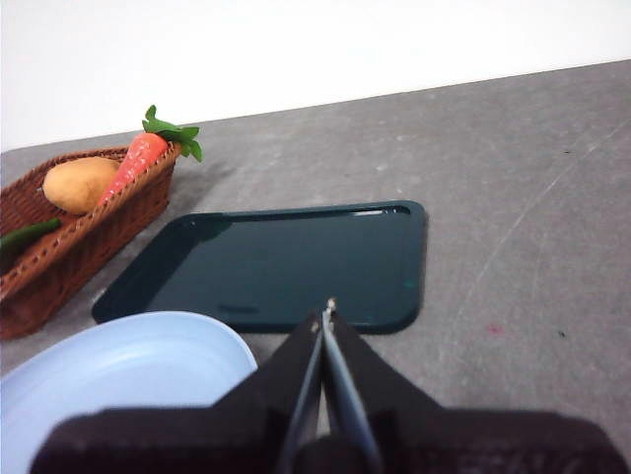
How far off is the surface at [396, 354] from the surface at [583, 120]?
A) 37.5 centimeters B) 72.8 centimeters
A) 37.5 centimeters
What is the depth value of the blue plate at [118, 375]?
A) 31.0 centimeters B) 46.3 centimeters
A) 31.0 centimeters
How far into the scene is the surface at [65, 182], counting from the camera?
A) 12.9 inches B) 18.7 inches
B) 18.7 inches
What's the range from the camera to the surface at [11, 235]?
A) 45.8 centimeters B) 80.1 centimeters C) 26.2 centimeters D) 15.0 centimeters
A) 45.8 centimeters
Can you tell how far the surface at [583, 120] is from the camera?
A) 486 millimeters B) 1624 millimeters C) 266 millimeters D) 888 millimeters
A) 486 millimeters
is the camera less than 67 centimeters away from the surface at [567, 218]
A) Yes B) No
A) Yes
